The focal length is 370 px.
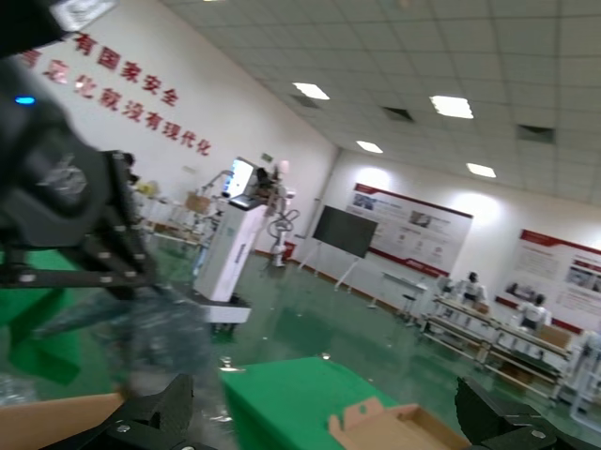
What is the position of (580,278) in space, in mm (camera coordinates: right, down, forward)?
(5133, 952, 6708)

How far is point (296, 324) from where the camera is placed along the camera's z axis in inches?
172.06

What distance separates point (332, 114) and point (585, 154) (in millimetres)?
4616

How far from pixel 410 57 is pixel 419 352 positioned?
4.170m

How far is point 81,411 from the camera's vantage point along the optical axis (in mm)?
411

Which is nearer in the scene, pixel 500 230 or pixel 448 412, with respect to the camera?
pixel 448 412

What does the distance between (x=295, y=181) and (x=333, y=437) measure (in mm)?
8647

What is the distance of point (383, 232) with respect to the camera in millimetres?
8581

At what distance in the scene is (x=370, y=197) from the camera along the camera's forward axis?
29.434 feet

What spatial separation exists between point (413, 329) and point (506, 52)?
482.6 centimetres

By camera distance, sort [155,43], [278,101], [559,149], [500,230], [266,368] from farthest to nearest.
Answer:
[278,101]
[500,230]
[155,43]
[559,149]
[266,368]

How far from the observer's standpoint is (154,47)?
6311mm

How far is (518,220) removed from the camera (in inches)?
296.91

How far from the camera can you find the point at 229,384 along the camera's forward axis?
3.086 ft

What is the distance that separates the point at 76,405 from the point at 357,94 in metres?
6.822

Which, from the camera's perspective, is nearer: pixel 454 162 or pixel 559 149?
pixel 559 149

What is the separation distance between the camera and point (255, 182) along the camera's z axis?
3483mm

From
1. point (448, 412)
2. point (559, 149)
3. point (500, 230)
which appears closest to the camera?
point (448, 412)

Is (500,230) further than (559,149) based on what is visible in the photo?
Yes

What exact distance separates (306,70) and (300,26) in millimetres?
1269

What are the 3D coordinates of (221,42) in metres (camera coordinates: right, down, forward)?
(-1.512, -3.441, 6.793)

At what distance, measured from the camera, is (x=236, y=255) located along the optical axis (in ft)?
10.399

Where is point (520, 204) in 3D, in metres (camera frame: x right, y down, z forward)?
(4.557, -0.473, 7.625)
